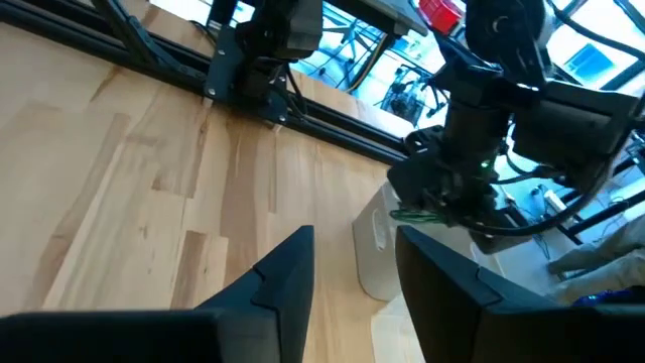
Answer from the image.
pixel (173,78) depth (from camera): 44.7 cm
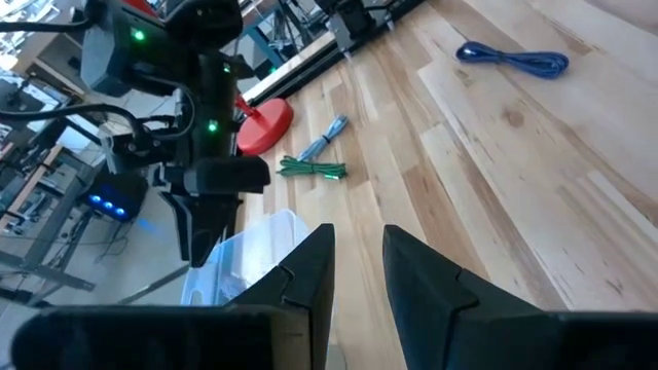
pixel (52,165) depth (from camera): 330.9 cm
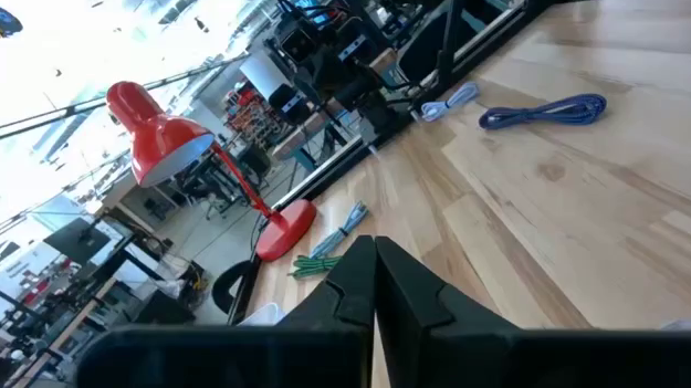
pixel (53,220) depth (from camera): 417.2 cm
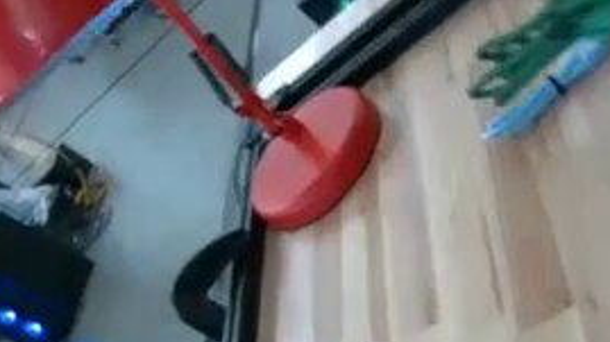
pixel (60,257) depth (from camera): 387.9 cm
